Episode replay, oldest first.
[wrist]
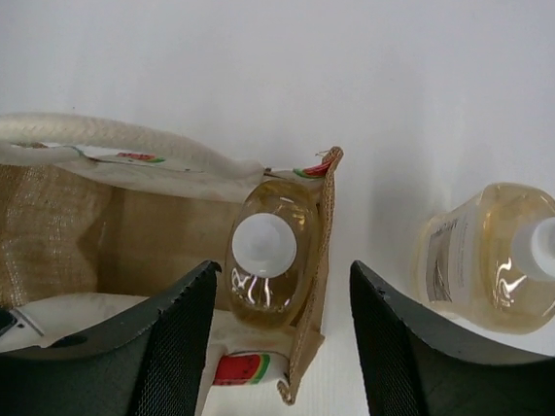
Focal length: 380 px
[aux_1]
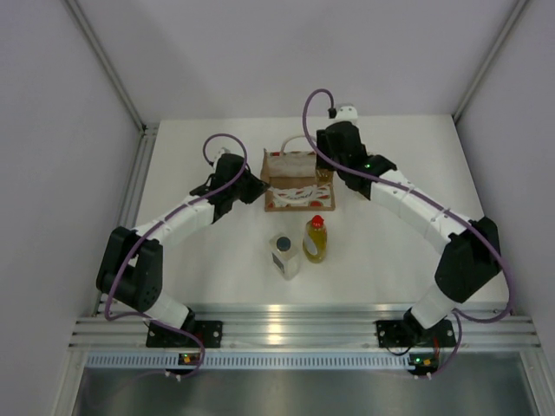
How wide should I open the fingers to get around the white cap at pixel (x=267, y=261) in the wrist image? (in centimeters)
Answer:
Roughly 3.1 cm.
